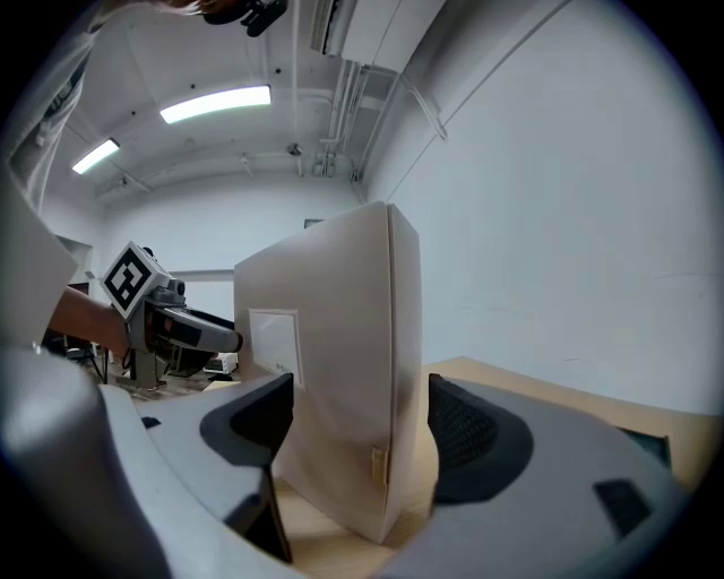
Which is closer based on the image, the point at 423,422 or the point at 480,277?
the point at 423,422

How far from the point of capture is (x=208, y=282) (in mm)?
1936

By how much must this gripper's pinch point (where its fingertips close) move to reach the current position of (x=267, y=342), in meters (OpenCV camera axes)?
(-0.080, -0.007, 0.036)

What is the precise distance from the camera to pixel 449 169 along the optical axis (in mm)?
817

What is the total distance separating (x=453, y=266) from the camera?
2.857 feet

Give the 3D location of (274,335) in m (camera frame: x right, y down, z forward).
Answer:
(-0.079, 0.040, 0.142)

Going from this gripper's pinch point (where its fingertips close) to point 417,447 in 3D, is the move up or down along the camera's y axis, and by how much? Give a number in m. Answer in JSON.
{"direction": "down", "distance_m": 0.223}

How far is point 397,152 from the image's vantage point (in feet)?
4.596

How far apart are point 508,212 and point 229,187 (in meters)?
3.271

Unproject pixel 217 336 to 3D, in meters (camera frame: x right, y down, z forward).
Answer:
(-0.149, 0.046, 0.143)

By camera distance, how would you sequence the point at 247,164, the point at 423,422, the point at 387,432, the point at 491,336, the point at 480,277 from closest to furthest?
the point at 387,432 < the point at 423,422 < the point at 491,336 < the point at 480,277 < the point at 247,164

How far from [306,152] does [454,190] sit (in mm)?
2132

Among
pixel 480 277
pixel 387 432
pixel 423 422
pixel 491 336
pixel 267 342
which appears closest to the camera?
pixel 387 432

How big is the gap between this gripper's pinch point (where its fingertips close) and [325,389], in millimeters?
23

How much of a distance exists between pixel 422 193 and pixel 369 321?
4.341ft

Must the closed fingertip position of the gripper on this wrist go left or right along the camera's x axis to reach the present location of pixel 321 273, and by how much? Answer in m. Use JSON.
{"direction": "left", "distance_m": 0.022}

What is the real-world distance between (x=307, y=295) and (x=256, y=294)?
8.3 centimetres

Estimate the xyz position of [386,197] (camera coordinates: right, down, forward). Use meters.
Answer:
(0.268, -1.038, 1.733)

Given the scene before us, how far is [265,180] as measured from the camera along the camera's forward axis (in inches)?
84.16

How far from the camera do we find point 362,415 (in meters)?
0.091

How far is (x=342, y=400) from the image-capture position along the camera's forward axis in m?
0.099

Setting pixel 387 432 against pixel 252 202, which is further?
pixel 252 202

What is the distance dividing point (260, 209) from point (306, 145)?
109.3cm

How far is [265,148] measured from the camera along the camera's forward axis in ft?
5.708

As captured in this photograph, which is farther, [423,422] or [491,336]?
[491,336]

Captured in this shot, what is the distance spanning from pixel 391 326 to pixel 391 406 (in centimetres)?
4.5

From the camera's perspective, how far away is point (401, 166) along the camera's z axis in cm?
137.5
